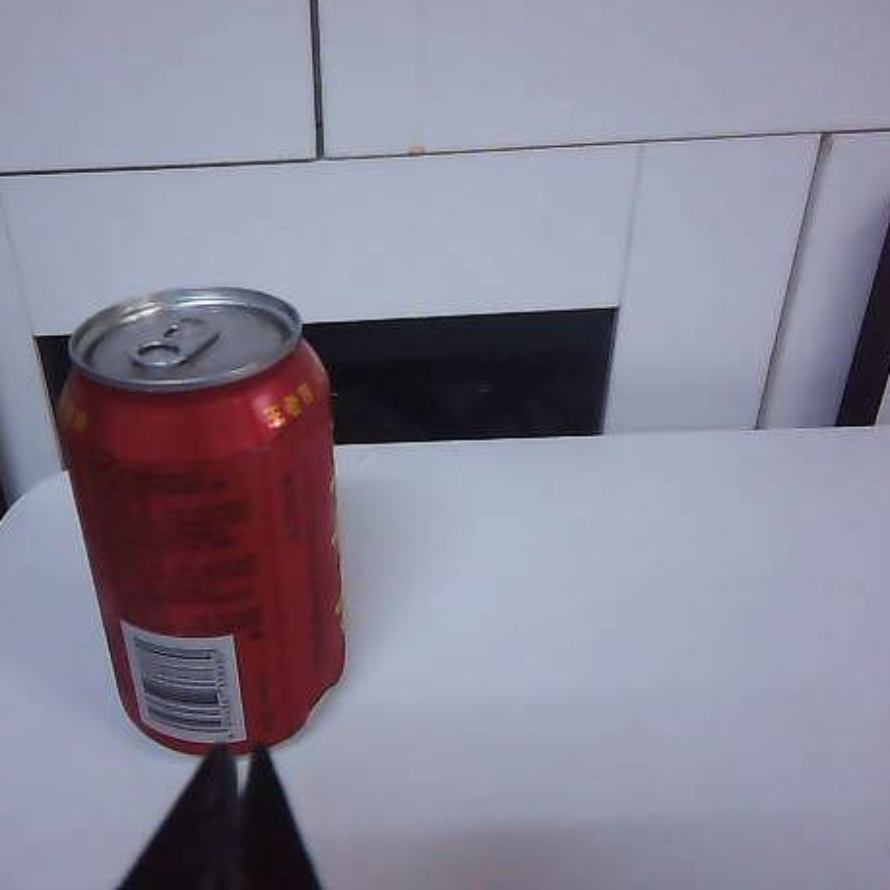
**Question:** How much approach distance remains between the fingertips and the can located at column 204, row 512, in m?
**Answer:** 0.091 meters

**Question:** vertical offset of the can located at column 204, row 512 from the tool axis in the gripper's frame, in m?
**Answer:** Down by 0.036 meters

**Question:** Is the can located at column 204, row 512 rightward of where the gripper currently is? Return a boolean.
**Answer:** False

